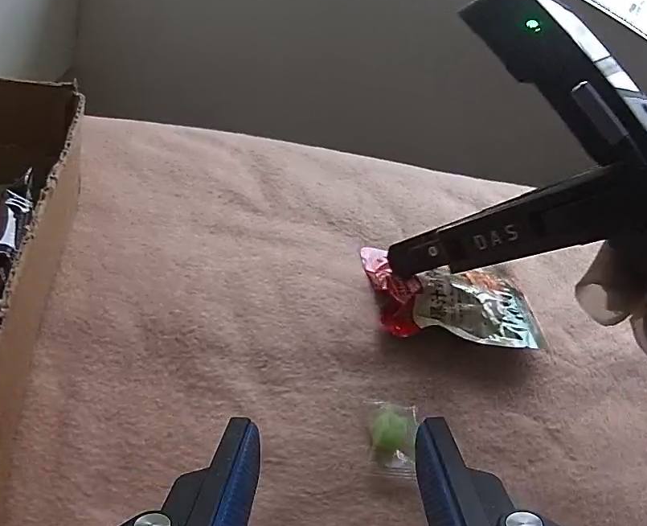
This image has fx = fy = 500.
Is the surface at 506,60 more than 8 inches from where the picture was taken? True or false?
false
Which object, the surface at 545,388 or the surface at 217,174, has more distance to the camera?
the surface at 217,174
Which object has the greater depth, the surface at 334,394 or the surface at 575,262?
the surface at 575,262
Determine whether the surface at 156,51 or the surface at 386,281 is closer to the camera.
the surface at 386,281
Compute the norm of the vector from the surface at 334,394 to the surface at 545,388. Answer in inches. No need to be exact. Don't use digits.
five inches
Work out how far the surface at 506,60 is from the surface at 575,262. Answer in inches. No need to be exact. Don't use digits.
nine inches
